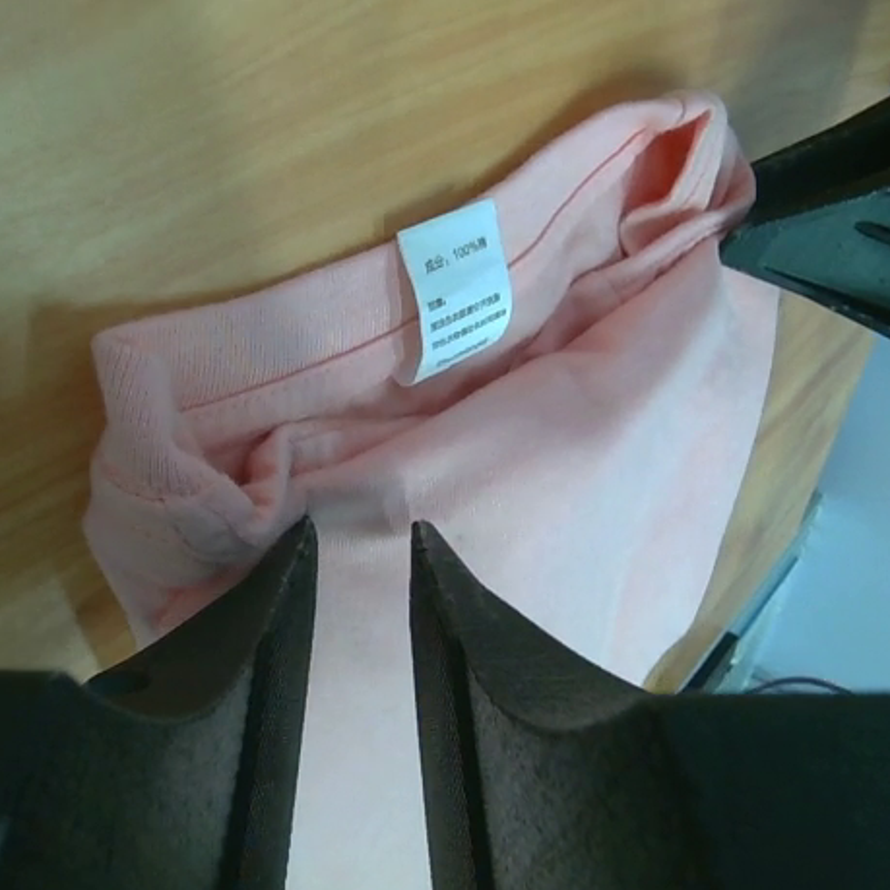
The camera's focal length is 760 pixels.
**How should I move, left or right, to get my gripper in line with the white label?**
right

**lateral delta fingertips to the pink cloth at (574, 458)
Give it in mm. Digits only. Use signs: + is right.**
55

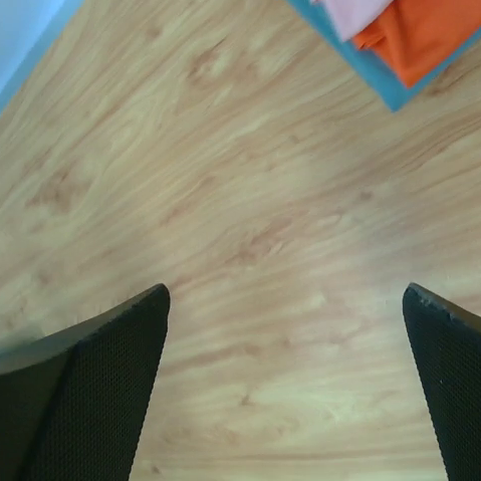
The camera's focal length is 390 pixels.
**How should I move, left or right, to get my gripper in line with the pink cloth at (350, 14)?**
right

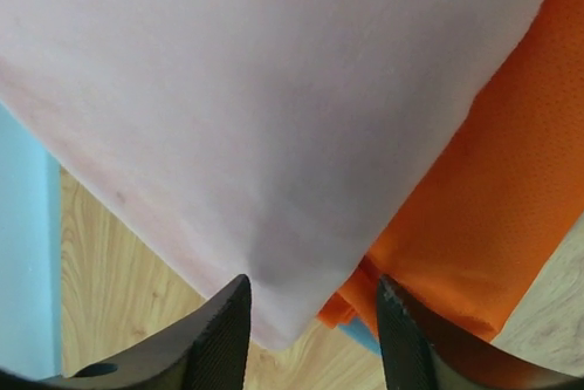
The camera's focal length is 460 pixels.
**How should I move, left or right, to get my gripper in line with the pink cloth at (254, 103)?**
left

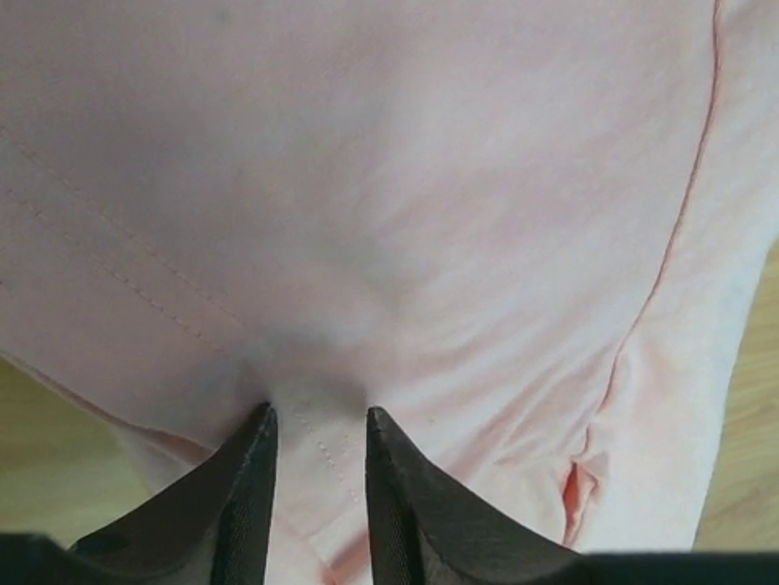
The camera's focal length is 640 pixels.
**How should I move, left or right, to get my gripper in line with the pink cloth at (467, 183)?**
right

